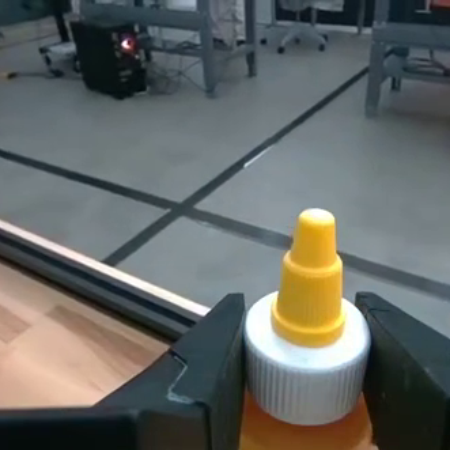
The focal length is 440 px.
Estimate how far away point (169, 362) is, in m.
0.070
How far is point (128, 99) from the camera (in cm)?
322.0
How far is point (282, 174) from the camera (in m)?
2.281
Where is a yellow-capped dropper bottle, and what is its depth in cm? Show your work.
Location: (306, 430)
Opposite edges: (246, 347), (367, 353)
Span in the image = √((367 − 246)² + (353 − 347)²) = 121 px
Physical span ≈ 2.4 cm
Distance from the camera = focal length × physical span / span in the image = 440 × 2.4 / 121 = 8.7 cm
